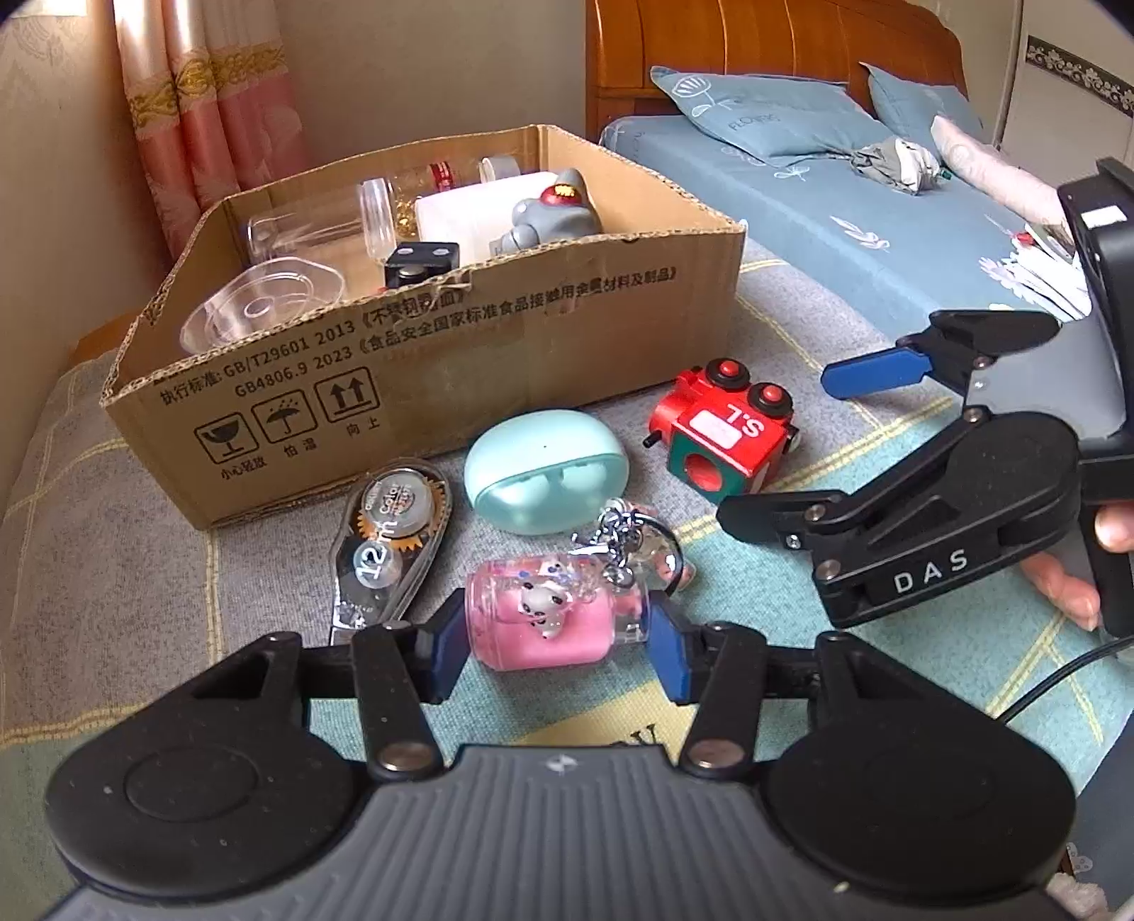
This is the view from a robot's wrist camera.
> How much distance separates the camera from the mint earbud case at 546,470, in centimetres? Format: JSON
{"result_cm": 17}
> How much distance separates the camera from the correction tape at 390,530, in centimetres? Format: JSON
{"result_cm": 17}
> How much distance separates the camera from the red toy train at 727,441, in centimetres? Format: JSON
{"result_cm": 17}
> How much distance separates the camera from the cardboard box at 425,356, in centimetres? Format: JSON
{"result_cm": 16}
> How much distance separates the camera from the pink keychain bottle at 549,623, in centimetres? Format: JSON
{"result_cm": 13}
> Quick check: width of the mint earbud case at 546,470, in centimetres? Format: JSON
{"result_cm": 6}
